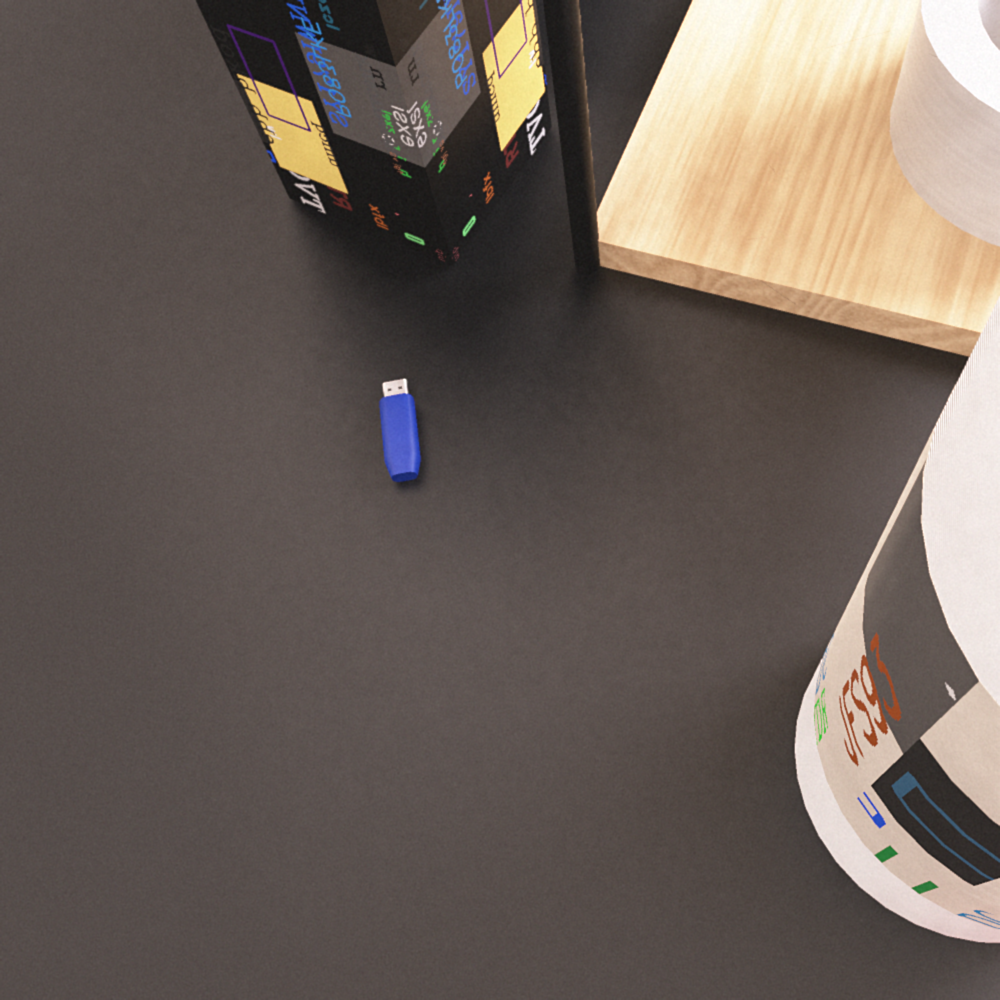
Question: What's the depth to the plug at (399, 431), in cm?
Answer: Approx. 33.4 cm.

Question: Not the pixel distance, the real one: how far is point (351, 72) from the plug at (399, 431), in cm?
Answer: Approx. 10.7 cm.

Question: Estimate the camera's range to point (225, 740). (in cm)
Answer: Approx. 30.7 cm.

